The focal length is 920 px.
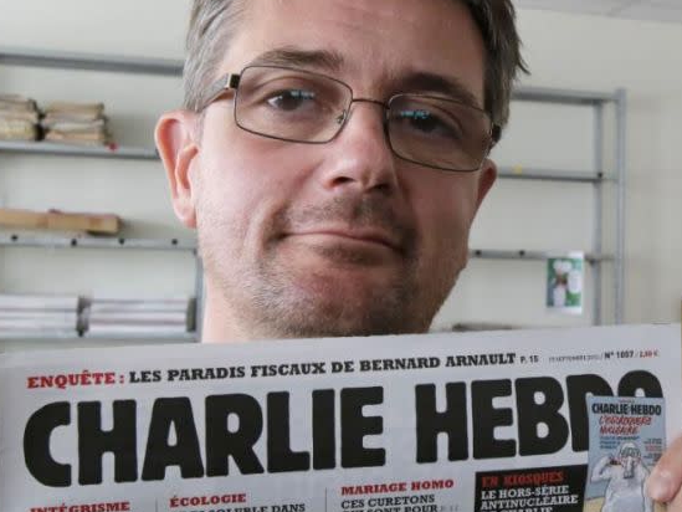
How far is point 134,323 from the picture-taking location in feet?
13.2

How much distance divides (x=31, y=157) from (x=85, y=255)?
1.60ft

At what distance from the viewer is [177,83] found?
4.37 m

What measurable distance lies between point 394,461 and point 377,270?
0.66 ft

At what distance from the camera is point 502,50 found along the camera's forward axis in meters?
1.03

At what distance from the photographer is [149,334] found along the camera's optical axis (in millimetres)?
4025

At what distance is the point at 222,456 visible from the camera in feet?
2.27

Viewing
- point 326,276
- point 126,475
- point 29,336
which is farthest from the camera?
point 29,336

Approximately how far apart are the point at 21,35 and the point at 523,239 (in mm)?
2558

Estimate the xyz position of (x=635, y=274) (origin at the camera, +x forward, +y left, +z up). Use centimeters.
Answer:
(476, -157, -10)

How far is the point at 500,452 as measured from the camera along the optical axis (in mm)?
720

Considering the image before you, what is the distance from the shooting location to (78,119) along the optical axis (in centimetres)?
400

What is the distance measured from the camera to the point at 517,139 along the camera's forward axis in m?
4.67

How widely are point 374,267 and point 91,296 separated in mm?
3477

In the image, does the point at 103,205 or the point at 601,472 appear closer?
the point at 601,472

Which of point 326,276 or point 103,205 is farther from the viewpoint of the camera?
point 103,205

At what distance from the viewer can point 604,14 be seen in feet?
15.7

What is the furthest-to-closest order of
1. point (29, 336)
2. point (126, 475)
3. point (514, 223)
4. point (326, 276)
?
1. point (514, 223)
2. point (29, 336)
3. point (326, 276)
4. point (126, 475)

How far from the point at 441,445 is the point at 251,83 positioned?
409mm

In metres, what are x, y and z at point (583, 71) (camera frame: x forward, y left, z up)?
(4.78, -1.29, 0.99)

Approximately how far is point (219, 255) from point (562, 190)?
4008 millimetres

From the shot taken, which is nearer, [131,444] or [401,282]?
[131,444]

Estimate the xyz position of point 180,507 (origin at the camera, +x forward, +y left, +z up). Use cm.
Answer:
(69, 12, -18)
